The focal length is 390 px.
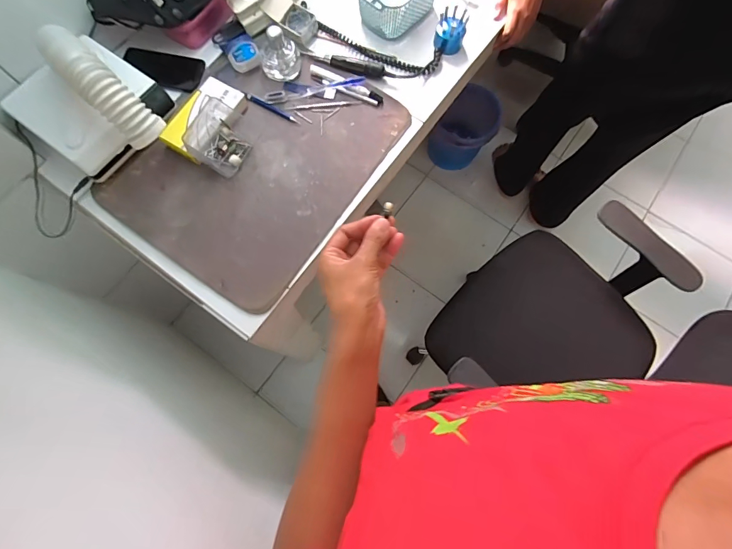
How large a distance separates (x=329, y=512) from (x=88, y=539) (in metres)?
0.374

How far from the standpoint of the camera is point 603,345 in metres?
1.045

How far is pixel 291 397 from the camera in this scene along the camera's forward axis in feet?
4.287

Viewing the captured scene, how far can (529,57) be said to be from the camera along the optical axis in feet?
5.233

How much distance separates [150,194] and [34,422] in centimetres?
38.5

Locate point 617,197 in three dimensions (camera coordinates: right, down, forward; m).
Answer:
(0.953, -0.295, 1.455)

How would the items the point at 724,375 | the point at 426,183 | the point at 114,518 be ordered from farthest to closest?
the point at 426,183
the point at 724,375
the point at 114,518

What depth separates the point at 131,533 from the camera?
1.662 ft

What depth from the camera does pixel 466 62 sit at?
0.771m

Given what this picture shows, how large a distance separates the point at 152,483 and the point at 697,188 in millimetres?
2077

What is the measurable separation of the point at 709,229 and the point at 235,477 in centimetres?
189.7

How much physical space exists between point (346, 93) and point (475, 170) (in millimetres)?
973

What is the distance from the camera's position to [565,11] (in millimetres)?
1180

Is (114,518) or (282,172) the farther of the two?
(282,172)

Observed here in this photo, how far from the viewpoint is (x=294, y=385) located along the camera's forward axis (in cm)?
132.7

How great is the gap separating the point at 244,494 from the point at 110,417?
0.843ft

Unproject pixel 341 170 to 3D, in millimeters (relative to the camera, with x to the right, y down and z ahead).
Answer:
(-45, -190, 697)

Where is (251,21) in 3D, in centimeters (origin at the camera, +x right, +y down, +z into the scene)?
(-22.5, -49.9, 74.0)

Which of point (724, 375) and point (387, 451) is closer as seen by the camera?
point (387, 451)

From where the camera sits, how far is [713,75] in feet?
2.478

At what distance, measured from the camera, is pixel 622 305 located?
103.0 cm

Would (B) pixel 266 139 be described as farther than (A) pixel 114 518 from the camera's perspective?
Yes

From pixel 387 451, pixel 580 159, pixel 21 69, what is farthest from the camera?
pixel 580 159
